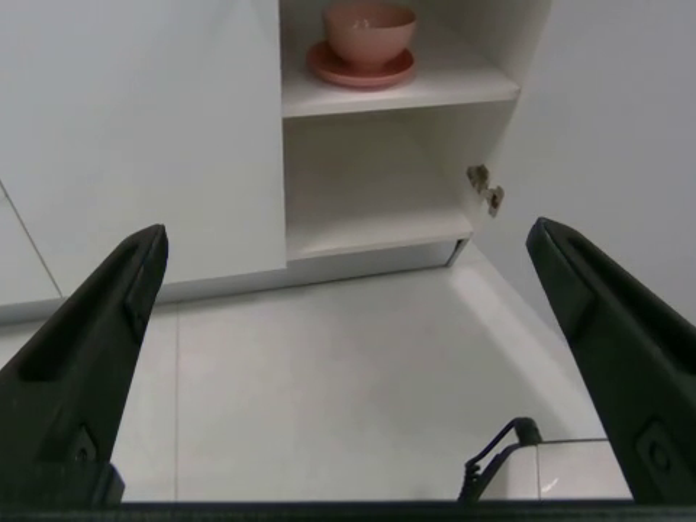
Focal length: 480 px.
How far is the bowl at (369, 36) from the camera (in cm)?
71.7
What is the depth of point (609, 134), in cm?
60.0
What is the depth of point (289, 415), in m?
0.777
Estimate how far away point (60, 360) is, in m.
0.086
